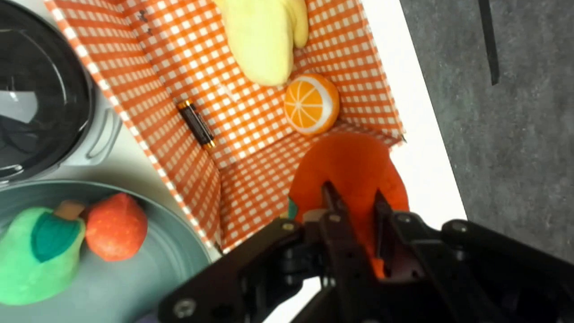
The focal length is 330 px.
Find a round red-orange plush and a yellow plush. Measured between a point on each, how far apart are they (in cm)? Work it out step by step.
Round red-orange plush: pixel (116, 223), depth ≈ 26.9 cm
Yellow plush: pixel (266, 24), depth ≈ 26.1 cm
Difference in the image plane ≈ 20.1 cm
Depth difference = 26.9 − 26.1 = 0.8 cm
Distance = √(difference in the image plane² + depth difference²) = √(20.1² + 0.8²) = 20.1 cm
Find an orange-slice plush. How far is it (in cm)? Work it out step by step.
Pixel: (311, 95)
Opposite edges: (311, 74), (311, 134)
Apparent size = 134 − 74 = 60 px
Physical size ≈ 5.6 cm
Distance = focal length × physical size / apparent size = 330 × 5.6 / 60 = 30.8 cm
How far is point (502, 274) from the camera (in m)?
0.10
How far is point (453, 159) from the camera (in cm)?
142.9
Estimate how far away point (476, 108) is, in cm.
138.9
